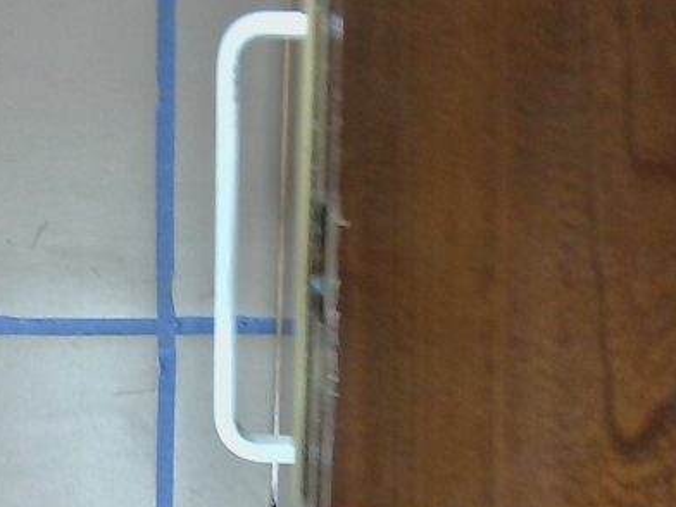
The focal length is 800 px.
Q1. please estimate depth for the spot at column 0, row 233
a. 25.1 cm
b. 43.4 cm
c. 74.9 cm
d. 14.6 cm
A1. b. 43.4 cm

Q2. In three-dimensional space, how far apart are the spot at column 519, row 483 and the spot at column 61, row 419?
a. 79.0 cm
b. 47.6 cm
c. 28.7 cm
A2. c. 28.7 cm

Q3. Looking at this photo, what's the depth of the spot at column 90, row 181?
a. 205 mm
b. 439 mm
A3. b. 439 mm

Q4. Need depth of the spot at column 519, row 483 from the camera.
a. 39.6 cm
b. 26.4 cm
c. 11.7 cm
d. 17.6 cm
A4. b. 26.4 cm

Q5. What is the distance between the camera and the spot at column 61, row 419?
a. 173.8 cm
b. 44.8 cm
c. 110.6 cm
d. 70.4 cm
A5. b. 44.8 cm

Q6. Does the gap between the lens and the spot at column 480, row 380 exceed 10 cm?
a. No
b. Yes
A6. b. Yes

